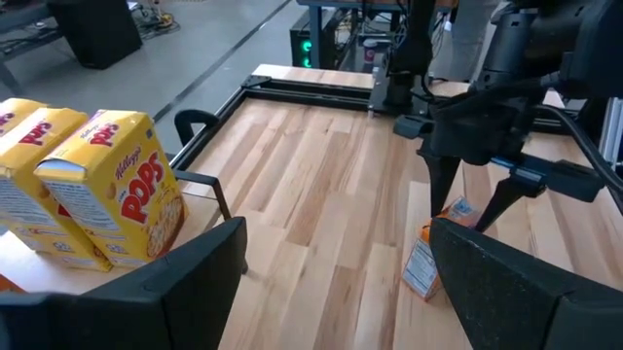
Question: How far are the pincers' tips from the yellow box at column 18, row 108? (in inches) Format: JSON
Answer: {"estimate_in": 11}

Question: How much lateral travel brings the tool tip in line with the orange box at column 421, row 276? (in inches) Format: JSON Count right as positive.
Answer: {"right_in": 5}

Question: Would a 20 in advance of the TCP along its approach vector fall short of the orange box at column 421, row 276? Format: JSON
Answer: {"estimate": false}

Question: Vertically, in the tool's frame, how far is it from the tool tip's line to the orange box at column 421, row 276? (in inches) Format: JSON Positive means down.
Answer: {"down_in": 7}

